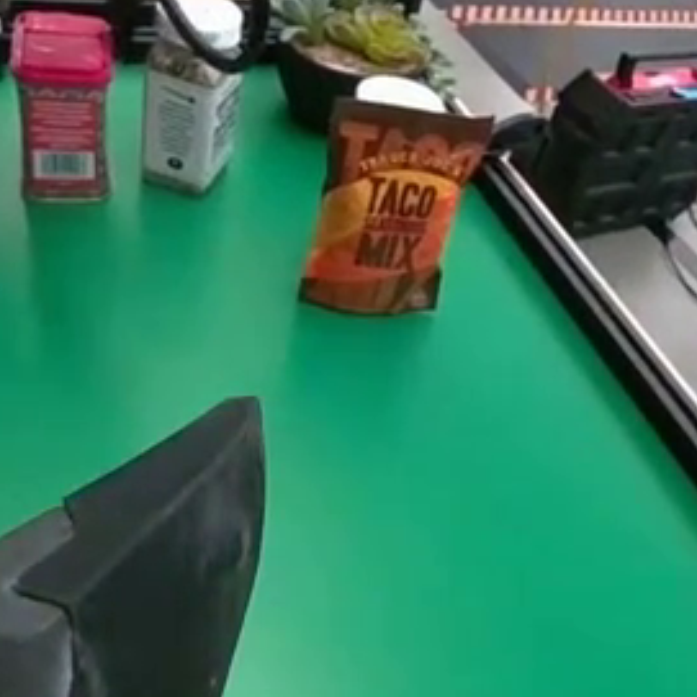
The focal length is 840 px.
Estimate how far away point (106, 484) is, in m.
0.080
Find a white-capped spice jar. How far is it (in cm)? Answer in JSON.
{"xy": [189, 132], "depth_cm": 47.1}
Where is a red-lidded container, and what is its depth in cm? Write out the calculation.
Location: (63, 42)
Opposite edges: (61, 14), (61, 199)
Size in pixels = 199 - 14 = 185 px
True size ≈ 9.9 cm
Distance from the camera = focal length · true size / size in pixels = 840 · 9.9 / 185 = 45.0 cm
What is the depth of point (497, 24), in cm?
315.7
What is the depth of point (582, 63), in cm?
310.1
